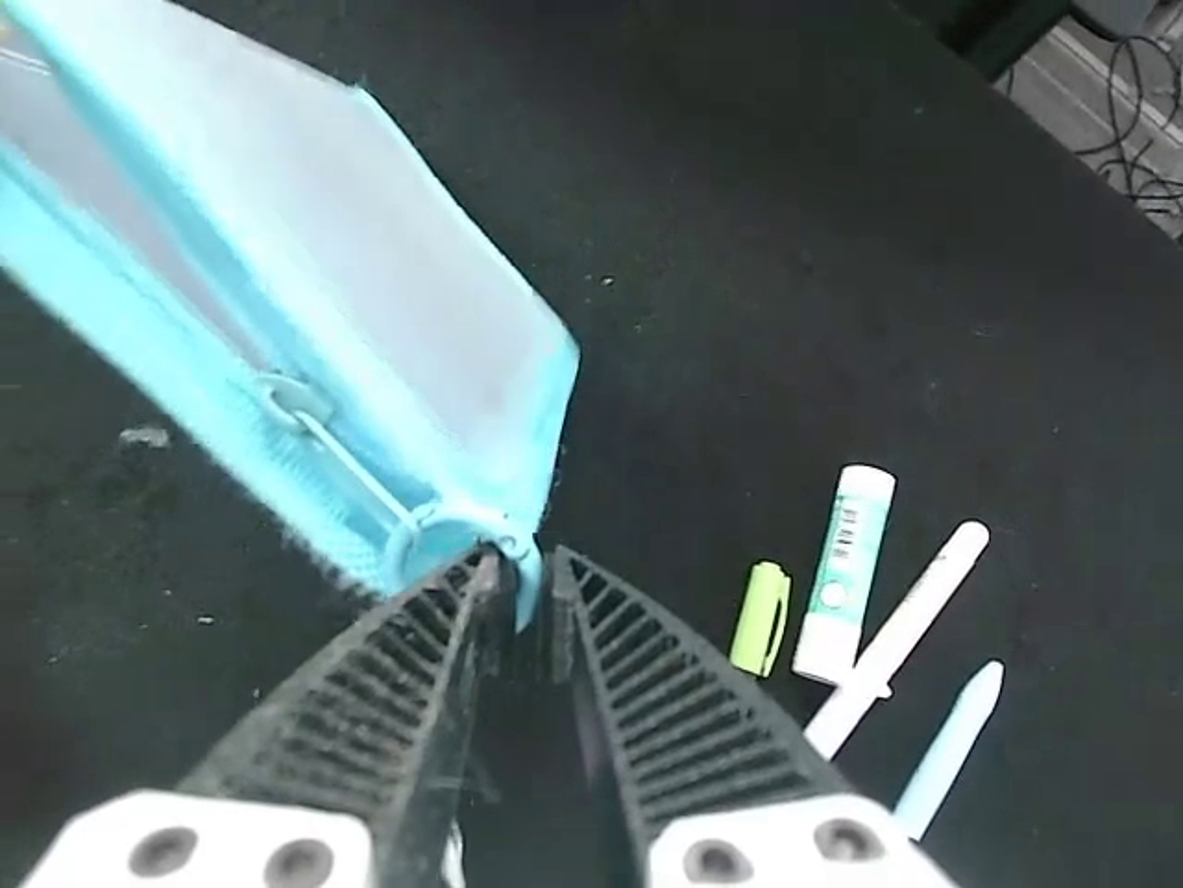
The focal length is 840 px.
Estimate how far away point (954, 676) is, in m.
0.321
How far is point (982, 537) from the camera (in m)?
0.329
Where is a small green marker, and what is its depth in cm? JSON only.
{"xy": [762, 620], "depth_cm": 30.9}
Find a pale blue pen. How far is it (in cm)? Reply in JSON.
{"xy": [949, 752], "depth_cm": 30.9}
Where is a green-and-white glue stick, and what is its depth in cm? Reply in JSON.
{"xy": [843, 574], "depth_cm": 31.3}
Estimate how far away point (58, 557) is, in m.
0.286
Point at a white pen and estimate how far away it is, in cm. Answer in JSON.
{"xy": [908, 639], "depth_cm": 31.4}
